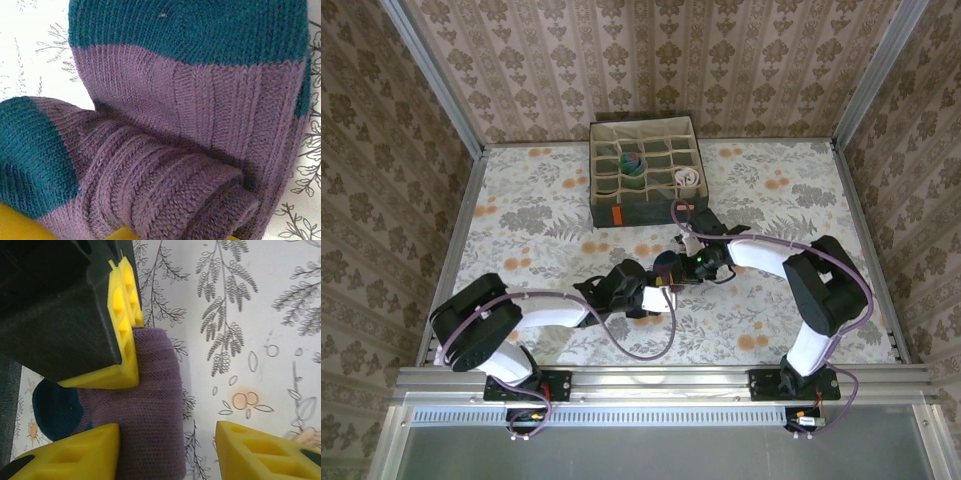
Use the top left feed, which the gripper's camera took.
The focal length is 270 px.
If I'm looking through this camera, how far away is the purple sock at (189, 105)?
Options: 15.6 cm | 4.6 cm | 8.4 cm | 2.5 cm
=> 8.4 cm
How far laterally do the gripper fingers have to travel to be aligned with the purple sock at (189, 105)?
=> Right by 0.7 cm.
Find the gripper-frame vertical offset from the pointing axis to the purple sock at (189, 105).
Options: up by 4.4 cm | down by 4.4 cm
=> up by 4.4 cm
